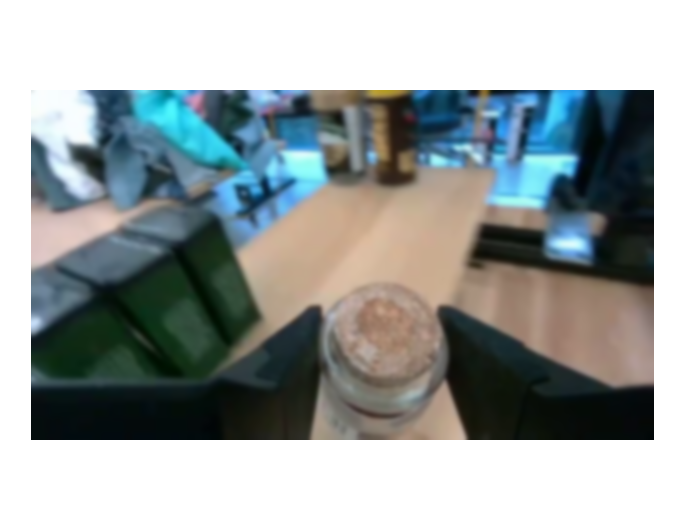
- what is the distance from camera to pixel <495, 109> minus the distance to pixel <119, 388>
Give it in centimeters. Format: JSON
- {"value_cm": 267.5}
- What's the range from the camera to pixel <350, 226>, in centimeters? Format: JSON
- {"value_cm": 30.5}
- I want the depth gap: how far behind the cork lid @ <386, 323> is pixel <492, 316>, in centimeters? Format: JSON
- {"value_cm": 29.8}
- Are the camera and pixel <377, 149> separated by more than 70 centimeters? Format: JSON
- {"value": false}
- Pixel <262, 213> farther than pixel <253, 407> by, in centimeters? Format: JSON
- {"value_cm": 256.5}
